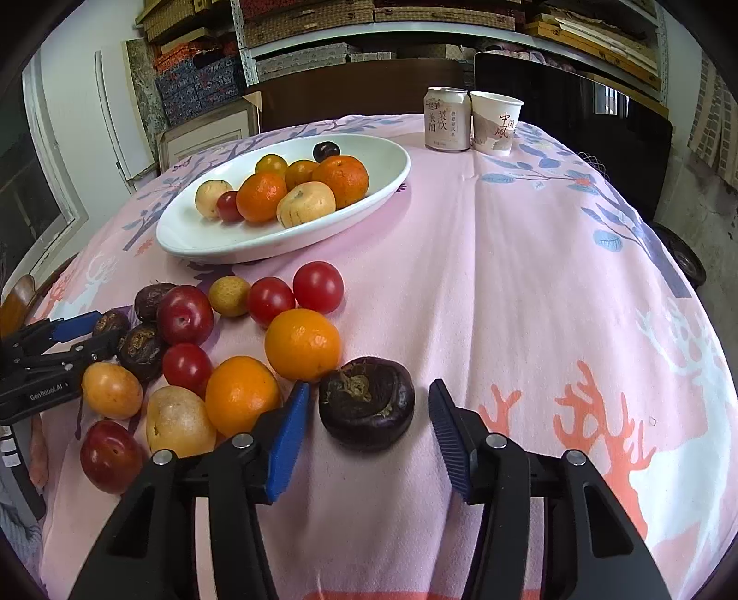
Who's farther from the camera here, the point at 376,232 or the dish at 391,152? The dish at 391,152, by depth.
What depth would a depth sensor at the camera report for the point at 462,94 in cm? Depth: 26.9 centimetres.
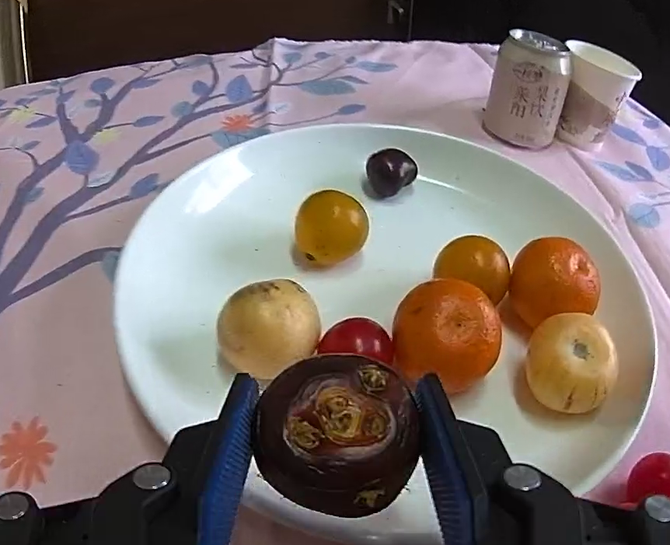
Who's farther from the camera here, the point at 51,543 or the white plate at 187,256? The white plate at 187,256, by depth.
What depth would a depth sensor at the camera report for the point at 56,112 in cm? Depth: 37.2 centimetres.
